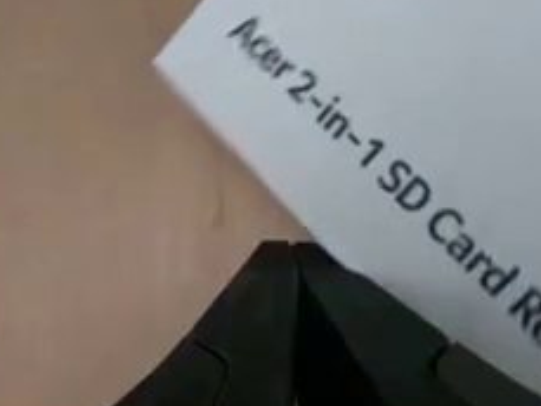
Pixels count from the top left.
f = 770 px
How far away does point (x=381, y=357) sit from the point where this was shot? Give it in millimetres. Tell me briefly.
The range from the camera to point (x=381, y=357) is 73 millimetres.
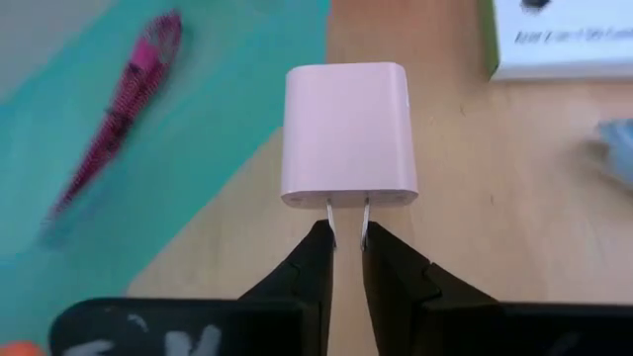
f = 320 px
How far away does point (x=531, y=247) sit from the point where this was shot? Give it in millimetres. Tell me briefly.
The range from the camera to point (x=531, y=247) is 137 millimetres.
